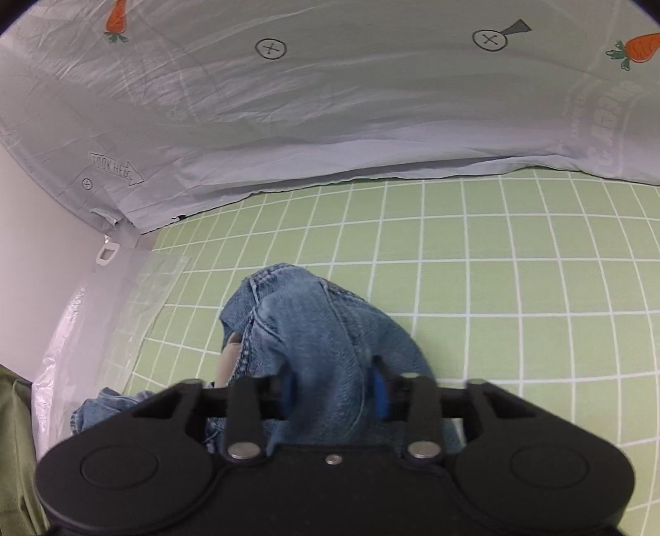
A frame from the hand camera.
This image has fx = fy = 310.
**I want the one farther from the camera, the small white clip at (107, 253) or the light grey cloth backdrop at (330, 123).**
The small white clip.

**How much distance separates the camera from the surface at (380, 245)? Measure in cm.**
25.3 cm.

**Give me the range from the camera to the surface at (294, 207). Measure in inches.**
12.7 in.

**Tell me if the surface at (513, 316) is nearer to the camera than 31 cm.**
Yes.

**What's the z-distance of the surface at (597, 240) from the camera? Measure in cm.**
17.7 cm.

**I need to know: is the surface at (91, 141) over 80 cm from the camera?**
No.

